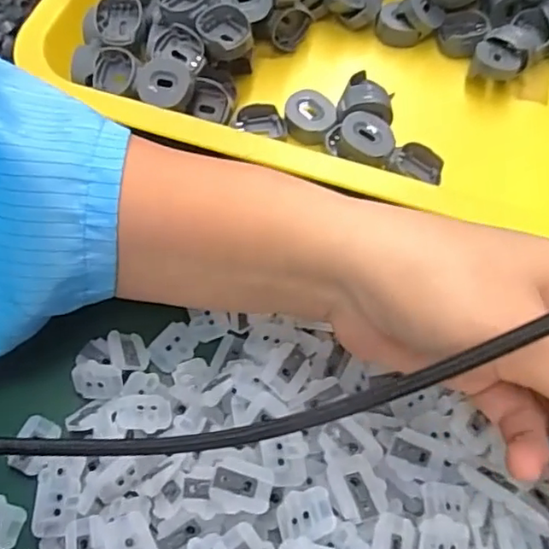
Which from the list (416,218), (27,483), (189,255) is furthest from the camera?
(27,483)

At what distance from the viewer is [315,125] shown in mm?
310

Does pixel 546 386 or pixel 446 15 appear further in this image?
pixel 446 15

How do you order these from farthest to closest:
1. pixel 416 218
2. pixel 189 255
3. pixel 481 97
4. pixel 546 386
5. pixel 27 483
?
pixel 481 97 → pixel 27 483 → pixel 189 255 → pixel 416 218 → pixel 546 386

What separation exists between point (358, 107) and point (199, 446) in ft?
0.627

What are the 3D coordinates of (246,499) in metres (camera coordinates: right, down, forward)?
(-0.010, 0.077, 0.205)

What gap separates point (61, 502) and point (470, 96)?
293mm

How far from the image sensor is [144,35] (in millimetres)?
321

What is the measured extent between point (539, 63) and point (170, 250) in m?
0.258

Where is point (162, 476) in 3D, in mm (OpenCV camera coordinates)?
(-42, 76, 223)

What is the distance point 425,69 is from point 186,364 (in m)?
0.224

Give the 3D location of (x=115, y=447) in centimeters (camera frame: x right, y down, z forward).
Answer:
(-5.2, 5.7, 19.7)

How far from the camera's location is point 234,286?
8.53 inches

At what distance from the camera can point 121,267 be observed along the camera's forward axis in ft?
0.751

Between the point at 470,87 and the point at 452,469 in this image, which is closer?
the point at 452,469

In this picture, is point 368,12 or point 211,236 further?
point 368,12

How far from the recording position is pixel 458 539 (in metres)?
0.203

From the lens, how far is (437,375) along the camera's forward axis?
0.169m

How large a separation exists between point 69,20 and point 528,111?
0.260 metres

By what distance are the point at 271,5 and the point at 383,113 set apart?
87mm

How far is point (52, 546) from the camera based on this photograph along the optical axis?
22.5 cm

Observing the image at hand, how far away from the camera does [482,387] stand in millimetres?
213

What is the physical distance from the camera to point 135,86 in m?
0.296
